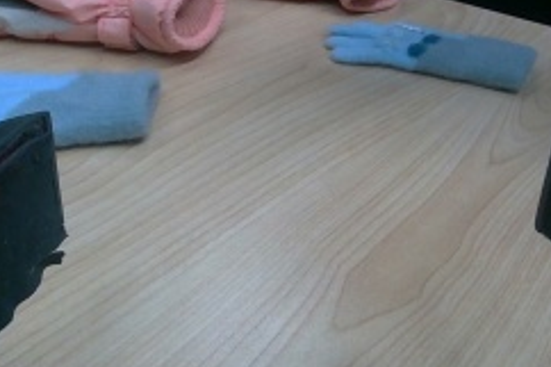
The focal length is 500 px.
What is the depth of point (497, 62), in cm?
30.7
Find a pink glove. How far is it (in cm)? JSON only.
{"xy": [158, 10], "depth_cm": 29.1}
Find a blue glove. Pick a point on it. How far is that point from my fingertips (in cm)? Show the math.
Where the fingertips would meet: pixel (294, 149), depth ~ 11.4 cm
Blue glove: pixel (488, 62), depth ~ 30.8 cm
Forward = object depth - fingertip depth = 30.8 - 11.4 = 19.4 cm
Right of the fingertips ~ 13.8 cm
Down from the fingertips ~ -4.1 cm
Total distance = sqrt(forward**2 + right**2 + down**2) = sqrt(19.4**2 + 13.8**2 + (-4.1)**2) = 24.2 cm
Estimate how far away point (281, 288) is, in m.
0.165
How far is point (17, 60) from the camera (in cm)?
30.7
